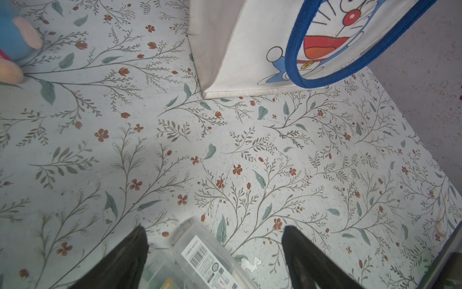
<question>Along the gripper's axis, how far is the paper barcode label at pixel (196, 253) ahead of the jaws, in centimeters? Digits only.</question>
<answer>4.9</answer>
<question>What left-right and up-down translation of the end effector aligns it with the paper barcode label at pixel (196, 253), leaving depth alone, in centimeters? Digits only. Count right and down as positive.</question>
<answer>[-2.7, +10.1]</answer>
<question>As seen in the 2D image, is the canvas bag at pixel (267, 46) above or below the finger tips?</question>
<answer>above</answer>
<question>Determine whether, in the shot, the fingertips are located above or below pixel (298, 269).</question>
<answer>above</answer>
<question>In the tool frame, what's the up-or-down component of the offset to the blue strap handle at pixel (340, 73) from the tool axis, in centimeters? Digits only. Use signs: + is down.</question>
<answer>-6.4</answer>
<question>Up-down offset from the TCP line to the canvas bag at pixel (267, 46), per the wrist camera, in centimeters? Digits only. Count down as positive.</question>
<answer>-9.8</answer>
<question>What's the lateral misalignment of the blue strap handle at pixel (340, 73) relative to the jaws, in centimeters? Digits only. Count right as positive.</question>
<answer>+19.1</answer>
